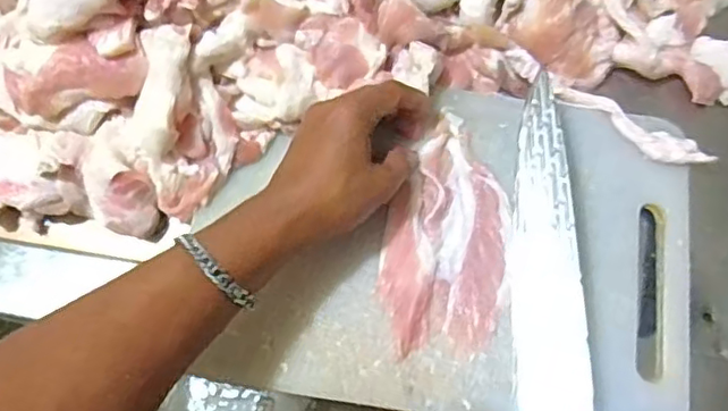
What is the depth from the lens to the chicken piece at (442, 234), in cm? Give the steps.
Edge pixels: (444, 111), (423, 343)
Real size across the view ~ 16.0 cm
Size in pixels = sqrt((444 - 423)**2 + (343 - 111)**2) = 233 px
Focal length ~ 670 px
Depth = focal length * real size / size in pixels = 670 * 16.0 / 233 = 46.0 cm
